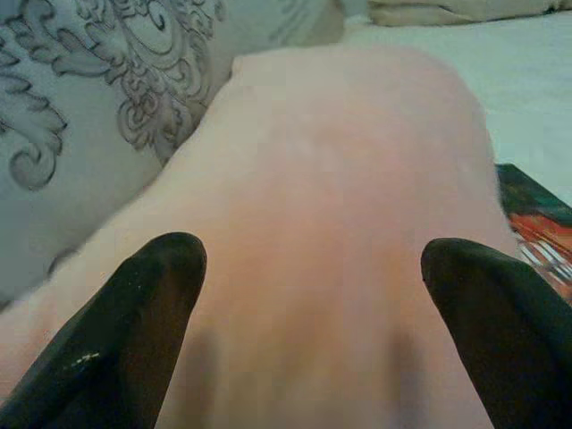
### The spot at (x=197, y=184) — depth?
1. 318 millimetres 2. 170 millimetres
2

### Which of the spot at (x=219, y=161) or the spot at (x=340, y=227) is the shorter distance from the camera?
1. the spot at (x=340, y=227) 2. the spot at (x=219, y=161)
1

### Give me the depth of the spot at (x=437, y=293).
1. 180 millimetres 2. 97 millimetres
2

